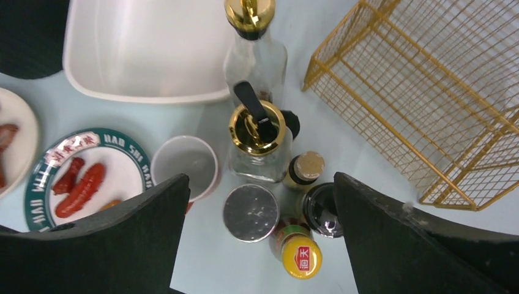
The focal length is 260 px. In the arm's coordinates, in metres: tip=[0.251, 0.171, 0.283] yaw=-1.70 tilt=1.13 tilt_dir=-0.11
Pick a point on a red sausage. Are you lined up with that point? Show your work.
Red sausage: pixel (83, 191)
Going straight down, the gripper lands at: (267, 193)
Offset right in the image ≈ -0.278 m
Offset up in the image ≈ 0.012 m
Image right, in the arm's axes = (cos(yaw), sin(yaw)) = (cos(-1.70), sin(-1.70)) = (-0.129, -0.992)
Image up, in the arm's axes = (-sin(yaw), cos(yaw)) = (0.992, -0.129)
Move = offset right × image right + offset up × image up = -0.278 × (-0.129, -0.992) + 0.012 × (0.992, -0.129) = (0.048, 0.274) m
Target = tip + move = (0.251, 0.171) + (0.048, 0.274) = (0.299, 0.445) m
Distance to move = √(0.048² + 0.274²) = 0.278 m
Lined up (within 0.02 m)? 0.278 ≥ 0.02, so no
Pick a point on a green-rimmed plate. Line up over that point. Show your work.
Green-rimmed plate: pixel (101, 145)
Going straight down, the gripper lands at: (267, 193)
Offset right in the image ≈ -0.269 m
Offset up in the image ≈ 0.087 m
Image right, in the arm's axes = (cos(yaw), sin(yaw)) = (cos(-1.70), sin(-1.70)) = (-0.129, -0.992)
Image up, in the arm's axes = (-sin(yaw), cos(yaw)) = (0.992, -0.129)
Move = offset right × image right + offset up × image up = -0.269 × (-0.129, -0.992) + 0.087 × (0.992, -0.129) = (0.121, 0.256) m
Target = tip + move = (0.251, 0.171) + (0.121, 0.256) = (0.372, 0.427) m
Distance to move = √(0.121² + 0.256²) = 0.283 m
Lined up before moving (within 0.02 m)? 0.283 ≥ 0.02, so no
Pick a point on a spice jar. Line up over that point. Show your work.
Spice jar: pixel (294, 247)
Going straight down, the gripper lands at: (267, 193)
Offset right in the image ≈ 0.023 m
Offset up in the image ≈ -0.046 m
Image right, in the arm's axes = (cos(yaw), sin(yaw)) = (cos(-1.70), sin(-1.70)) = (-0.129, -0.992)
Image up, in the arm's axes = (-sin(yaw), cos(yaw)) = (0.992, -0.129)
Move = offset right × image right + offset up × image up = 0.023 × (-0.129, -0.992) + (-0.046) × (0.992, -0.129) = (-0.049, -0.017) m
Target = tip + move = (0.251, 0.171) + (-0.049, -0.017) = (0.202, 0.154) m
Distance to move = √((-0.049)² + (-0.017)²) = 0.052 m
Lined up before moving (within 0.02 m)? 0.052 ≥ 0.02, so no
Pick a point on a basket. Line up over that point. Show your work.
Basket: pixel (413, 70)
Going straight down, the gripper lands at: (267, 193)
Offset right in the image ≈ 0.236 m
Offset up in the image ≈ 0.207 m
Image right, in the arm's axes = (cos(yaw), sin(yaw)) = (cos(-1.70), sin(-1.70)) = (-0.129, -0.992)
Image up, in the arm's axes = (-sin(yaw), cos(yaw)) = (0.992, -0.129)
Move = offset right × image right + offset up × image up = 0.236 × (-0.129, -0.992) + 0.207 × (0.992, -0.129) = (0.175, -0.261) m
Target = tip + move = (0.251, 0.171) + (0.175, -0.261) = (0.426, -0.090) m
Distance to move = √(0.175² + (-0.261)²) = 0.314 m
Lined up before moving (within 0.02 m)? 0.314 ≥ 0.02, so no
